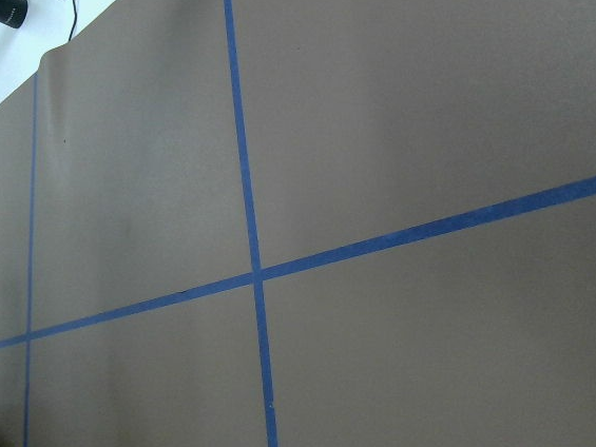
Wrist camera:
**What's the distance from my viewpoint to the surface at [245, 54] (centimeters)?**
46.1 centimeters

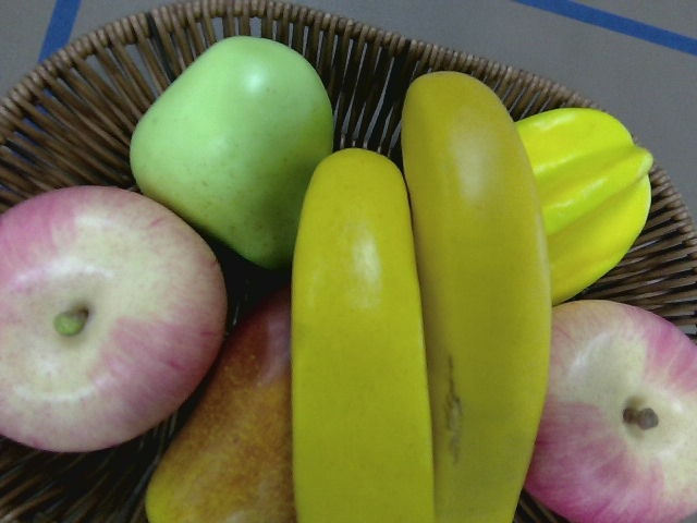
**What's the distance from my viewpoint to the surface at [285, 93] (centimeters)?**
16.4 centimeters

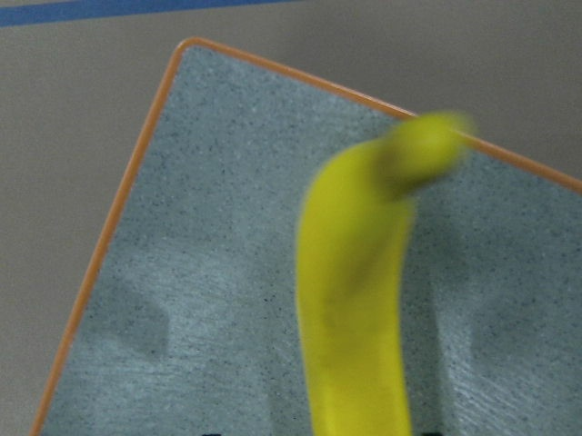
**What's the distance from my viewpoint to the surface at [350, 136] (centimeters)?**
16.2 centimeters

